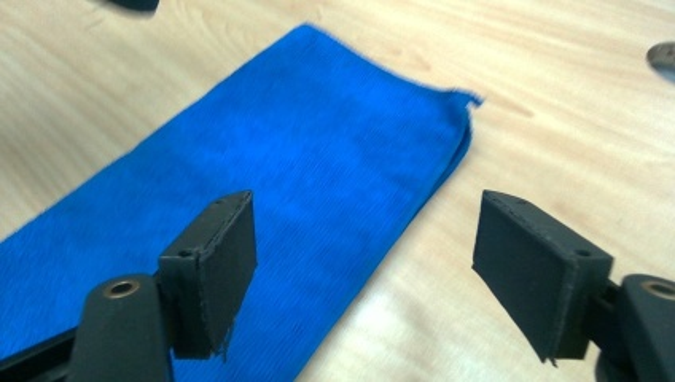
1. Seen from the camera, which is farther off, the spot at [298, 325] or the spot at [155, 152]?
the spot at [155, 152]
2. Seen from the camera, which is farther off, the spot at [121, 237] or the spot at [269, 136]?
the spot at [269, 136]
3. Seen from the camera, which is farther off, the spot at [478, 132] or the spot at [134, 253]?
the spot at [478, 132]
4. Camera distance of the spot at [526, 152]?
around 0.196 meters
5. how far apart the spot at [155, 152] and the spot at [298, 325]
around 0.130 meters
